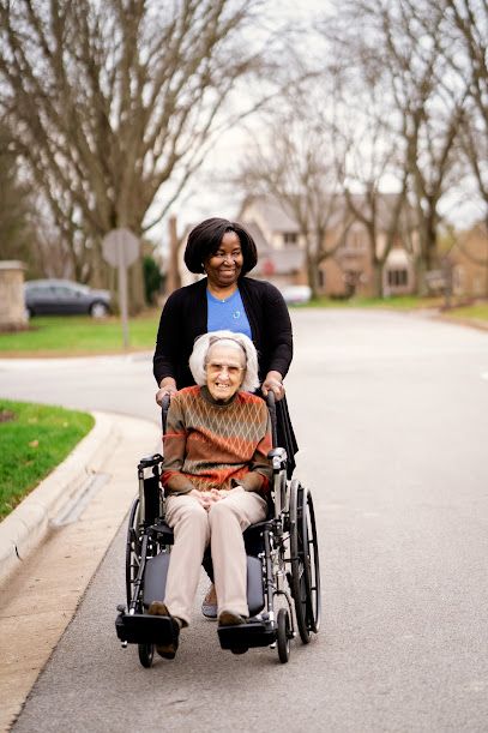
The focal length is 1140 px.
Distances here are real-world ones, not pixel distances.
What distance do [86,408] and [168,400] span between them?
9.78m

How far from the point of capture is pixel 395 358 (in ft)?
66.1

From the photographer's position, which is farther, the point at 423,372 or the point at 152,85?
the point at 152,85

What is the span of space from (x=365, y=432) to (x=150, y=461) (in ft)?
22.6

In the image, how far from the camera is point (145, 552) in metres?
4.55

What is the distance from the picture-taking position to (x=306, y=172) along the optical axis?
63844 millimetres

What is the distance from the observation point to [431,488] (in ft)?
27.6

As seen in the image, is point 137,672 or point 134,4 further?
point 134,4

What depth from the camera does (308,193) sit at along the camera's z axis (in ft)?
225

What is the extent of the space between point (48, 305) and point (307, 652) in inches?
1634

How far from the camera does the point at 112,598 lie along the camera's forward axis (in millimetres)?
5703

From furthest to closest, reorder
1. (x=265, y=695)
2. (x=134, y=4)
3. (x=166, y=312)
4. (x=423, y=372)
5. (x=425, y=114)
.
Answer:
(x=425, y=114)
(x=134, y=4)
(x=423, y=372)
(x=166, y=312)
(x=265, y=695)

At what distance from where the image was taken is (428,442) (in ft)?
34.9

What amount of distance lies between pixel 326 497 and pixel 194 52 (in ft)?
79.9

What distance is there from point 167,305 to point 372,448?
550cm

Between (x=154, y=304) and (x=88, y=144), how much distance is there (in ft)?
86.3

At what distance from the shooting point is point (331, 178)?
205 ft

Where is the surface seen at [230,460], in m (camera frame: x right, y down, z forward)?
(-0.06, 0.40, 4.81)

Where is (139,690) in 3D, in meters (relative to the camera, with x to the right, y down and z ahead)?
(-0.39, 1.22, 4.27)

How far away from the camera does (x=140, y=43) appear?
29.6 metres

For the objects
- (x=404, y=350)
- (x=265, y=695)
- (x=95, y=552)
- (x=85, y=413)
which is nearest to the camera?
(x=265, y=695)

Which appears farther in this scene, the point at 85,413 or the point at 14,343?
the point at 14,343

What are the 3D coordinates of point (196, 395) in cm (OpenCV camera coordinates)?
(-21, 12, 488)
